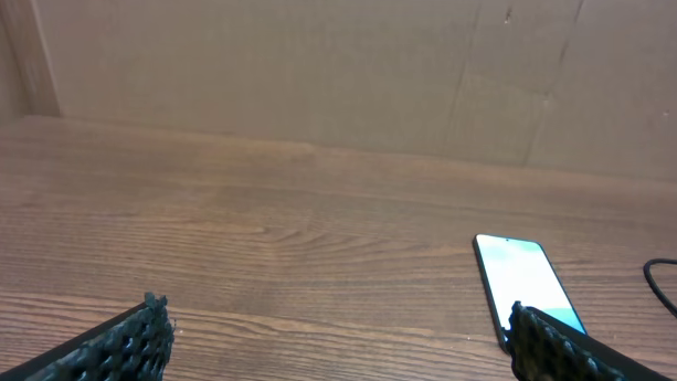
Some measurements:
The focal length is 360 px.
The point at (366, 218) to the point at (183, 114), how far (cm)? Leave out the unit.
38.6
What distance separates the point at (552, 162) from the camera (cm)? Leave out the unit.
61.8
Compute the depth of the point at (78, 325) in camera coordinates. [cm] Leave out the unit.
27.8
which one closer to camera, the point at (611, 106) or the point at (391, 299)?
point at (391, 299)
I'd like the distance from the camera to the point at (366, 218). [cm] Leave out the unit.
44.0
